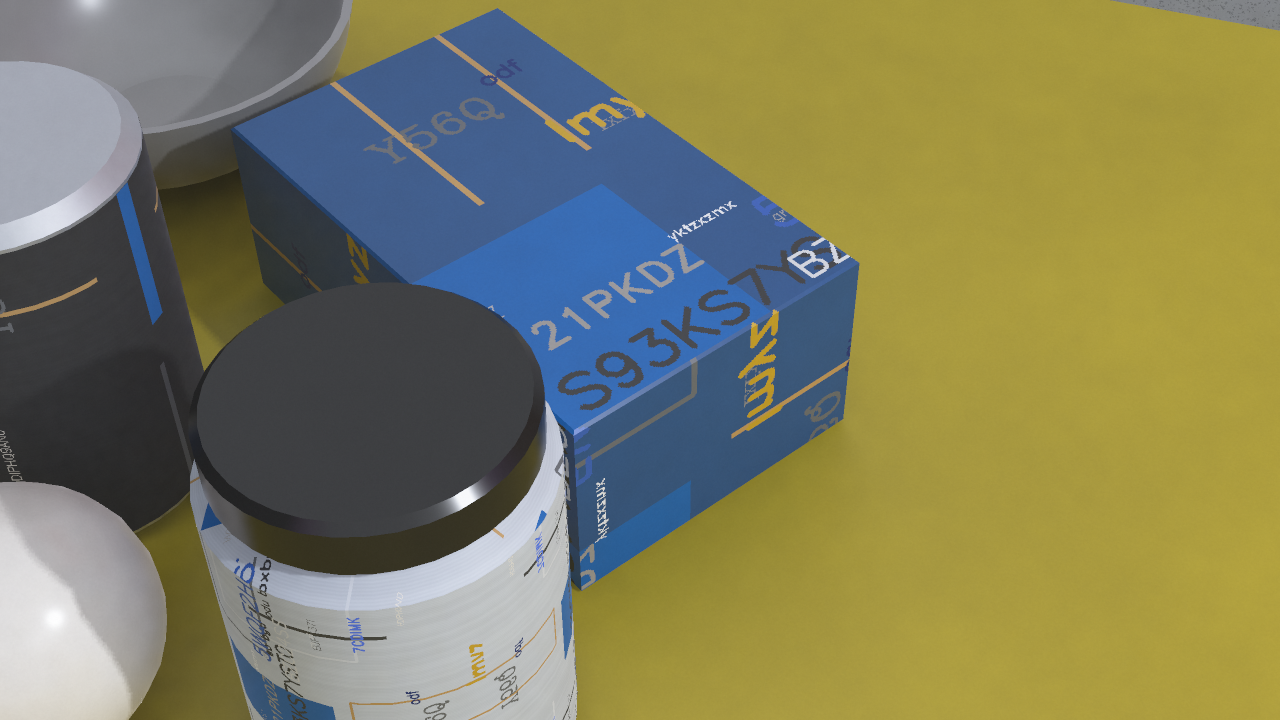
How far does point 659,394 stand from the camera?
427mm

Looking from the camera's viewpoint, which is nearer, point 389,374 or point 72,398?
point 389,374

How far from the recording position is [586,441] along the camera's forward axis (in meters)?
0.418

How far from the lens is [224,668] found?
0.438m

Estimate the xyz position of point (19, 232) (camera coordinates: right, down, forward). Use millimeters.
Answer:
(-138, -28, 392)

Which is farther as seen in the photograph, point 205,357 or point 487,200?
point 205,357

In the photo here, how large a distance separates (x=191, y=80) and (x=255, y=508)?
321mm

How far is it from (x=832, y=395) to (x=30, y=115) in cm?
22.0

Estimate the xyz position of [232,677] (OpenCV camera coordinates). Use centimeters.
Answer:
(-10.1, 7.9, 43.6)

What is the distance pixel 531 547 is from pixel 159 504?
0.513 feet

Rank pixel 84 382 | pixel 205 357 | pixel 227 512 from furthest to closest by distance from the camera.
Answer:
1. pixel 205 357
2. pixel 84 382
3. pixel 227 512

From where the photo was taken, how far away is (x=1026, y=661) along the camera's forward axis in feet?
1.436

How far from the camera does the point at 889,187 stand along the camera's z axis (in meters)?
0.572

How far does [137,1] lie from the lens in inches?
24.35

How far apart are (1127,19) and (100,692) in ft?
1.433

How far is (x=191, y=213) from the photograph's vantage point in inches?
22.27

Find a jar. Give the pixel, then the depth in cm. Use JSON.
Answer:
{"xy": [386, 511], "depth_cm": 32.6}

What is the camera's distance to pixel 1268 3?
82.6 centimetres
